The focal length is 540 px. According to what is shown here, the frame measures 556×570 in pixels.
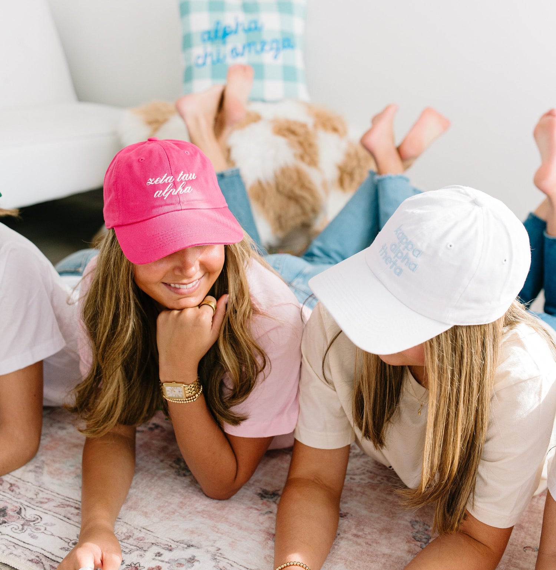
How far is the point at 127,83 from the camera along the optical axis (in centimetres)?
214

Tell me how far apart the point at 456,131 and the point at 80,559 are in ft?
4.99

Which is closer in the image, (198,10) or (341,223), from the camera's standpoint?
(341,223)

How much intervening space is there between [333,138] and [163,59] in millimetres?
874

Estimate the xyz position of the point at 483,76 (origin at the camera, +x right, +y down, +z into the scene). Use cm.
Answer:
(60, -61, 160)

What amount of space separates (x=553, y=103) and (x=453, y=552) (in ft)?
4.31

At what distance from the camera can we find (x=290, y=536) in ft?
2.48

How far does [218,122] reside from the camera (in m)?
1.49

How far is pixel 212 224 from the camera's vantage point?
74 cm

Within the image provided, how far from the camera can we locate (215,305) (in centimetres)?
84

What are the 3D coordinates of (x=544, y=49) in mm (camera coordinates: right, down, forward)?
(738, -652, 1499)

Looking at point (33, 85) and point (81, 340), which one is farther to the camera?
point (33, 85)

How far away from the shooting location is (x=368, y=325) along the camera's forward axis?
621mm

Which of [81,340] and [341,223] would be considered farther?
[341,223]

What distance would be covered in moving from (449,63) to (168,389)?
1348 millimetres

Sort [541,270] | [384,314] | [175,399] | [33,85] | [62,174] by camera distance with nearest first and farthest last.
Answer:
[384,314] → [175,399] → [541,270] → [62,174] → [33,85]

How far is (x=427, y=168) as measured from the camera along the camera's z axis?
177 cm

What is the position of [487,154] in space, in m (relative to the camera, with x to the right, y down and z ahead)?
(0.64, -0.40, 1.65)

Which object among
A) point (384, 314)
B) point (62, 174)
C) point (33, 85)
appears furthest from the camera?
point (33, 85)

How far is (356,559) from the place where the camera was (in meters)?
0.80

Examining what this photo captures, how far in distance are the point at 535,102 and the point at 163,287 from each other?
4.24 feet

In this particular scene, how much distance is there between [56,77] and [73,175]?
60cm

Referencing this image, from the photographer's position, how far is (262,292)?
0.88 m
